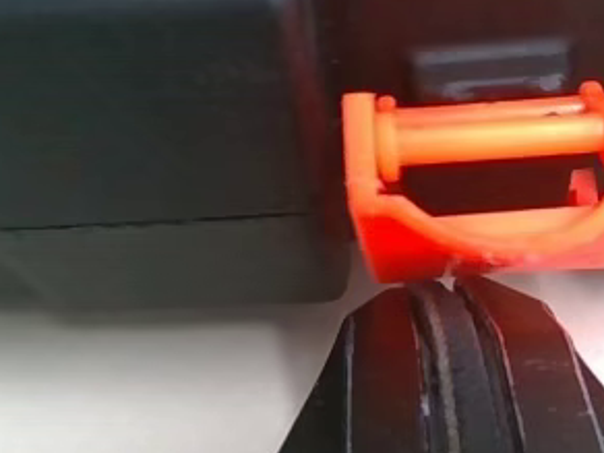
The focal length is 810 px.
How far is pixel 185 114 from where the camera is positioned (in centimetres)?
6.9

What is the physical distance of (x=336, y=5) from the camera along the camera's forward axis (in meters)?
0.069

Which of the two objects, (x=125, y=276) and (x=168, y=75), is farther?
(x=125, y=276)

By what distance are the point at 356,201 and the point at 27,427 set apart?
2.56 inches

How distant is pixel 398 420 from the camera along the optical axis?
0.209 feet

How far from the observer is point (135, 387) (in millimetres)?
108

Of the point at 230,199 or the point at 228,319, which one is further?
the point at 228,319

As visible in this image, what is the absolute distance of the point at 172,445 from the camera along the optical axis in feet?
0.340

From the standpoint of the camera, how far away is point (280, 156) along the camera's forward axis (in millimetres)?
74

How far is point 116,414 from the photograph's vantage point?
0.107m

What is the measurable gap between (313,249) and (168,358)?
0.034 meters

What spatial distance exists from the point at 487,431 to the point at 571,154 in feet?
0.086

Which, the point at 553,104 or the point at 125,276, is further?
the point at 125,276

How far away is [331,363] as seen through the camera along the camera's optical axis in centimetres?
7.2

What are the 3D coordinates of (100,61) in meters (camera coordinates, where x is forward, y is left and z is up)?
(0.065, 0.015, 0.013)

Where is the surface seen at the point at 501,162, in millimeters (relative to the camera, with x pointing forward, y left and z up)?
(73, -18, 6)

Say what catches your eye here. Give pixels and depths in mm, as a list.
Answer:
- orange latch (511, 180): 75 mm
